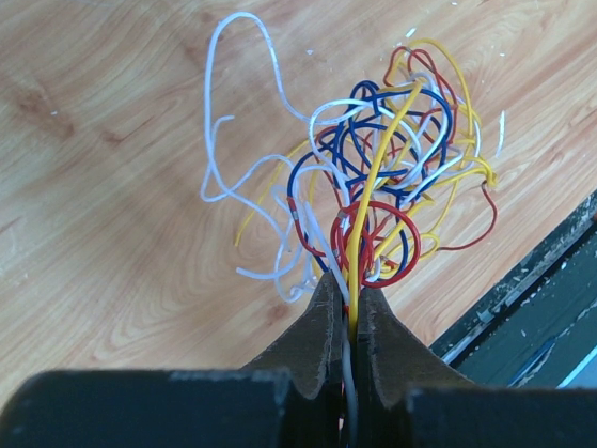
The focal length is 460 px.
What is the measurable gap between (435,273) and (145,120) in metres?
0.224

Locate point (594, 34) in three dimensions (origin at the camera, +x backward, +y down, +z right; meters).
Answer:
(-0.340, -0.150, 0.234)

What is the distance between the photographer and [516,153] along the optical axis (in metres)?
0.342

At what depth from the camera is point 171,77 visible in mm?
248

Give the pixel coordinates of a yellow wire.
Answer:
(355,251)

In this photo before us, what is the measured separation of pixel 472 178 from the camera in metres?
0.332

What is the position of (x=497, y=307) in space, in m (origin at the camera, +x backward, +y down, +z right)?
(-0.382, 0.072, 0.172)

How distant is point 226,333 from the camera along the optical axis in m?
0.295

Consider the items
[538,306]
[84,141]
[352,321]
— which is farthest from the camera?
[538,306]

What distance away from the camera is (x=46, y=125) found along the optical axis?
23.5cm

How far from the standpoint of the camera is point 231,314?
0.960ft

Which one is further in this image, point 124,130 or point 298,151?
point 298,151

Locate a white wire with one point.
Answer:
(346, 368)

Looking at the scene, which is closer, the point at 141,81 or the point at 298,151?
the point at 141,81

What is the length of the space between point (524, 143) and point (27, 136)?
1.060 feet

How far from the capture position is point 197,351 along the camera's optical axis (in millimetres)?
291

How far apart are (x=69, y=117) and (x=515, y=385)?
402 millimetres

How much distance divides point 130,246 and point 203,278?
44 mm

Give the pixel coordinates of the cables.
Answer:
[374, 172]

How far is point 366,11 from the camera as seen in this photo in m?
0.273
